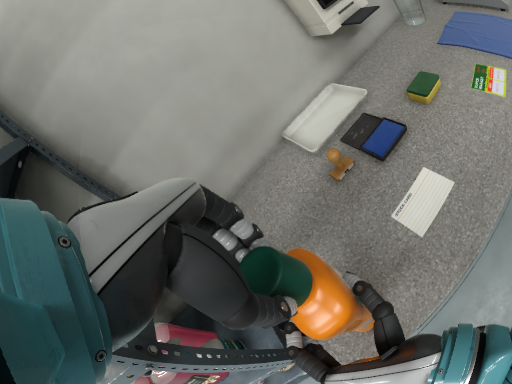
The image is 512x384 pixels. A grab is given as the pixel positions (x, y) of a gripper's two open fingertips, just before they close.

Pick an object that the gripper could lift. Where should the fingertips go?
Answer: [[405, 94], [431, 105]]

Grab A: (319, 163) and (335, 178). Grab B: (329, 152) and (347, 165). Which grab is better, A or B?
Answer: B

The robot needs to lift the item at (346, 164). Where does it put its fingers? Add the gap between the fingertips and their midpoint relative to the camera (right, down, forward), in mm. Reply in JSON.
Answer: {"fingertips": [[327, 164], [345, 153]], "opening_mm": 48, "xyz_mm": [177, -73, 473]}

